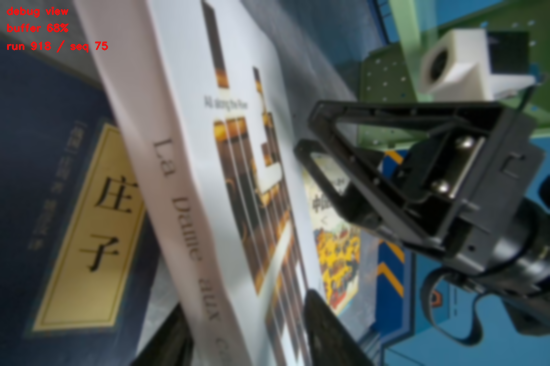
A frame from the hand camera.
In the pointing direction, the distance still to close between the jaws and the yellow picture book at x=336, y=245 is 7 in.
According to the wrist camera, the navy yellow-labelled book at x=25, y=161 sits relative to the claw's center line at 2 in up.
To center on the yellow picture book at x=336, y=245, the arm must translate right.
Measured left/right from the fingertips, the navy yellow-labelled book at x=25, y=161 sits 4 in left.
